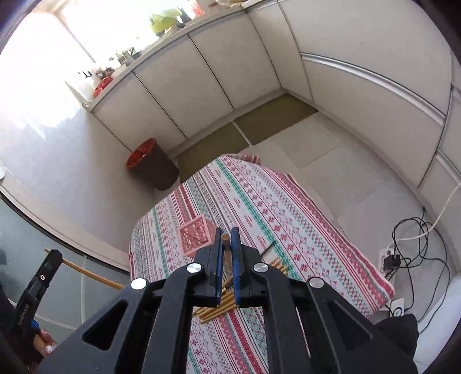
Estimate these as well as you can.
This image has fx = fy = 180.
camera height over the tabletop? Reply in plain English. The camera is at 38.6cm.
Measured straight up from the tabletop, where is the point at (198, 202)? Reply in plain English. Its height is 0.0cm.
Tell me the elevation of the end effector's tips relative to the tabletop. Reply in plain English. The tips are 27.4cm up.
